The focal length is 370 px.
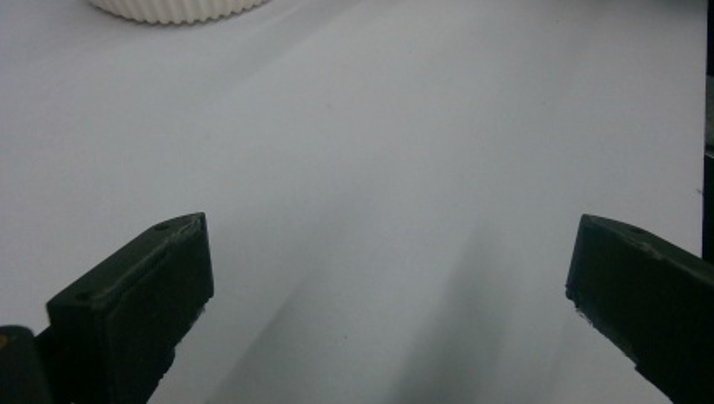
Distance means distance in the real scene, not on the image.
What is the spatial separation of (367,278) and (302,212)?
0.123ft

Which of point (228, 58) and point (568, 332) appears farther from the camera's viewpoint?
point (228, 58)

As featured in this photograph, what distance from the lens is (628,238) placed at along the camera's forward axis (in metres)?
0.07

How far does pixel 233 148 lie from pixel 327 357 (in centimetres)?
9.8

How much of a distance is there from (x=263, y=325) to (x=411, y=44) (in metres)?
0.18

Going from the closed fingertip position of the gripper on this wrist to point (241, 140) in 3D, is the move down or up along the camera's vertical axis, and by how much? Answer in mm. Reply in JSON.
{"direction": "up", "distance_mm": 36}

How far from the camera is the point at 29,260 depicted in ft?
0.42

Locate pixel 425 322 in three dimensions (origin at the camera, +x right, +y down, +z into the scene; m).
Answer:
(0.023, 0.041, 0.125)

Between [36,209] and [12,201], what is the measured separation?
1.1 cm

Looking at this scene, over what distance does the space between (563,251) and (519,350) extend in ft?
0.16

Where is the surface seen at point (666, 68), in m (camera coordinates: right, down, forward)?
(0.193, -0.084, 0.227)

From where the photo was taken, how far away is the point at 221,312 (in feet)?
0.40

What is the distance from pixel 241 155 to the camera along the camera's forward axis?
16.1 cm

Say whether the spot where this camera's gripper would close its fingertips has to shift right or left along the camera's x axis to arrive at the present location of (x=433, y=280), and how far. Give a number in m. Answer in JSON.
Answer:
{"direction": "right", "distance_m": 0.019}

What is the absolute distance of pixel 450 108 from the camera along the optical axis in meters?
0.19

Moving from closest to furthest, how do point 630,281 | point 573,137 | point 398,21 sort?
point 630,281
point 573,137
point 398,21

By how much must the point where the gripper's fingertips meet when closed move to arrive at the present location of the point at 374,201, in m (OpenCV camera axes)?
(-0.002, -0.008, 0.039)

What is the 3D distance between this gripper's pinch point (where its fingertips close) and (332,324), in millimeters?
39

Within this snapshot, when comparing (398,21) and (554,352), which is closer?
(554,352)

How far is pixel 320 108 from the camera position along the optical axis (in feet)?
0.60

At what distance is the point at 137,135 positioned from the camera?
0.16m

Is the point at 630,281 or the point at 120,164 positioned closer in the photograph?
the point at 630,281

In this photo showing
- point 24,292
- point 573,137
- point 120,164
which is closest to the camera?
point 24,292

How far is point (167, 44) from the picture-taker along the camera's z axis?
0.669ft

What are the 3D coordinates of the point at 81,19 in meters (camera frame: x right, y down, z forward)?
(-0.161, -0.107, 0.213)

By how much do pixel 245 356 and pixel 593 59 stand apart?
256mm

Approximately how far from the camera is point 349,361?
0.380ft
